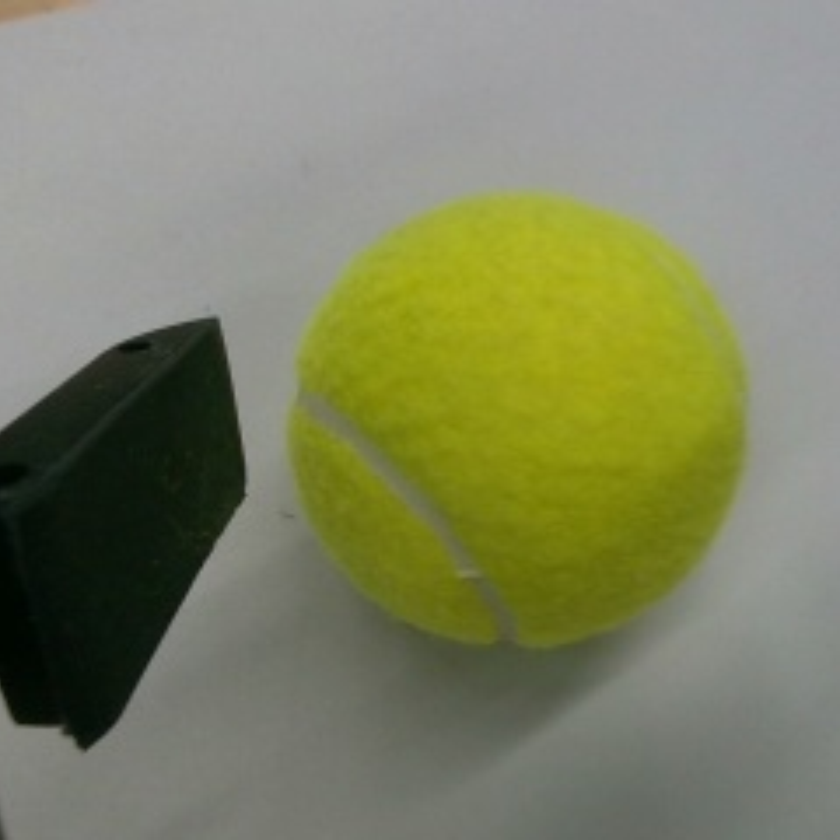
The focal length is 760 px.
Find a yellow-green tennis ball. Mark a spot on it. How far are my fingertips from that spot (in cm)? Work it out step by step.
Where the fingertips would meet: at (565, 387), depth ≈ 10.8 cm
Yellow-green tennis ball: at (519, 411), depth ≈ 8.3 cm
Ahead = object depth - fingertip depth = 8.3 - 10.8 = -2.5 cm
Right of the fingertips ≈ -0.6 cm
Down from the fingertips ≈ 0.4 cm
Distance = √(ahead² + right² + down²) = √((-2.5)² + (-0.6)² + 0.4²) = 2.6 cm
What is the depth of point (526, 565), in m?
0.087
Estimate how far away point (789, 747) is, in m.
0.131
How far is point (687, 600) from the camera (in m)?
0.139
